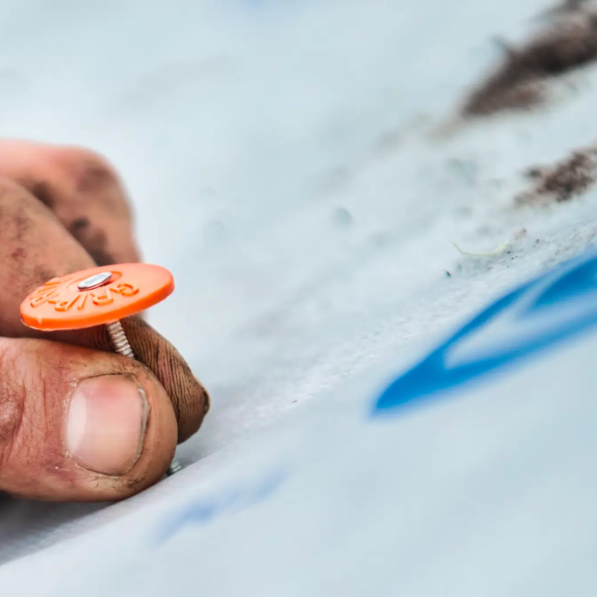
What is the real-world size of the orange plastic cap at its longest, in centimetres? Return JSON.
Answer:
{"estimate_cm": 2.5}
